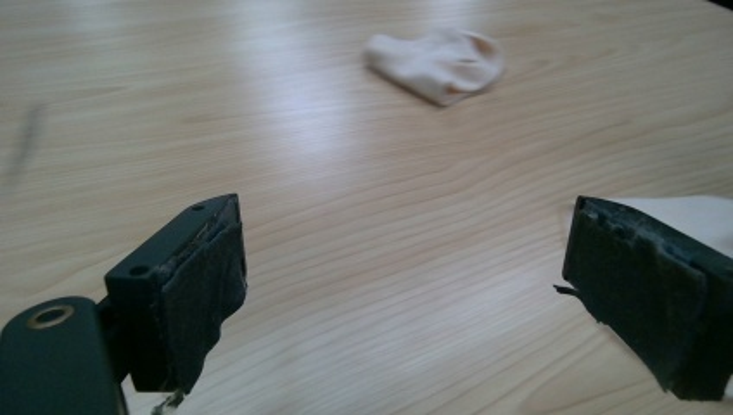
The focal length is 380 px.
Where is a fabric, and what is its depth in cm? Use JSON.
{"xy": [446, 64], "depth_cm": 28.8}
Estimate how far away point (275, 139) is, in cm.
23.8
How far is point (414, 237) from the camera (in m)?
0.19
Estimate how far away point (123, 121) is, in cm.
23.8
